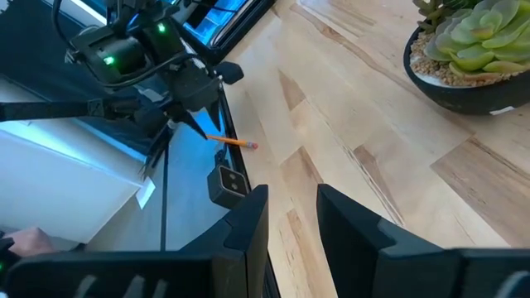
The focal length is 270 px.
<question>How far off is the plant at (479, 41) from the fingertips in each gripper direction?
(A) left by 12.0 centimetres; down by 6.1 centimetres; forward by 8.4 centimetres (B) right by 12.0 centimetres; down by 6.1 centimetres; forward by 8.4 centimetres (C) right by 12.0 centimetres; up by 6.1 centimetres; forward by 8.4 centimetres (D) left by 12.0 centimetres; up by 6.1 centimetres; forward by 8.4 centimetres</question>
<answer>C</answer>
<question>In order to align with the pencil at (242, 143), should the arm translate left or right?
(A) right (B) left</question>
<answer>B</answer>
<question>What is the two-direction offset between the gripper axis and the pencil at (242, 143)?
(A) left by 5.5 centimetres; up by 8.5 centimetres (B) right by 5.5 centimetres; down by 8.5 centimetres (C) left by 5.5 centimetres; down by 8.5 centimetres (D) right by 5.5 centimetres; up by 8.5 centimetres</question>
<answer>C</answer>
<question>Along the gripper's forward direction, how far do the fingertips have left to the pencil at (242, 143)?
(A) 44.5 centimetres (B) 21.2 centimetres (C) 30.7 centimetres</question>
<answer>C</answer>
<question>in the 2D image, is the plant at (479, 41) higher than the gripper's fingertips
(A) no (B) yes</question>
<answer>B</answer>
